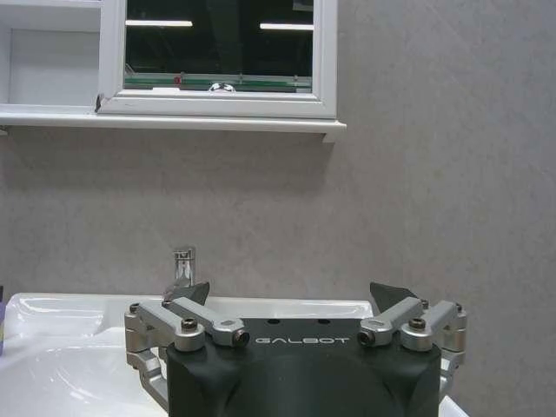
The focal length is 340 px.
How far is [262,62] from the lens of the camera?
700mm

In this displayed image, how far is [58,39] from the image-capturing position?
2.535ft

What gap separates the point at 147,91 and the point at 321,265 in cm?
51.9

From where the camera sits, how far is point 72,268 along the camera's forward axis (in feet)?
2.514

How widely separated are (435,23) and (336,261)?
0.598 metres

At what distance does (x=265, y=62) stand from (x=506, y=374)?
34.63 inches

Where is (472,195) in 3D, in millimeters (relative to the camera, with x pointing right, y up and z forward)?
(458, 37, 770)

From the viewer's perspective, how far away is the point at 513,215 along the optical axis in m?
0.769

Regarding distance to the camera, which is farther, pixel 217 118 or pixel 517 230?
pixel 517 230

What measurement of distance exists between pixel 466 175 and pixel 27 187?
3.309ft

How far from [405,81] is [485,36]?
215 millimetres

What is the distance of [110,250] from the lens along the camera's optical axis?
2.517 ft

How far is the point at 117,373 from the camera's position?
0.627 metres

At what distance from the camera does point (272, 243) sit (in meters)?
0.769

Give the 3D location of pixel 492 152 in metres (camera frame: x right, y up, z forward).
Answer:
(0.505, 0.135, 0.771)

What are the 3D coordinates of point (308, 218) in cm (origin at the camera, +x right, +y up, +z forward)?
(8.1, -1.7, 77.0)

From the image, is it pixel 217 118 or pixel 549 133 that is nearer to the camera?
pixel 217 118

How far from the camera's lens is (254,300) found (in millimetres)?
754

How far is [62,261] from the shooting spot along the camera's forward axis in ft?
2.514

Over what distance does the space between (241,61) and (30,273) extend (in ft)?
2.196
